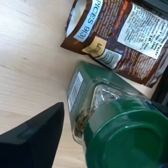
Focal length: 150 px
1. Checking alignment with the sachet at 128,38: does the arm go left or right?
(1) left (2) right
(2)
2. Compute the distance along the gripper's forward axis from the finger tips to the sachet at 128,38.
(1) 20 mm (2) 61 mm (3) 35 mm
(2)
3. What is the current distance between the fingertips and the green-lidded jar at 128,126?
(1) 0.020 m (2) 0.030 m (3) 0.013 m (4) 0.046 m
(4)
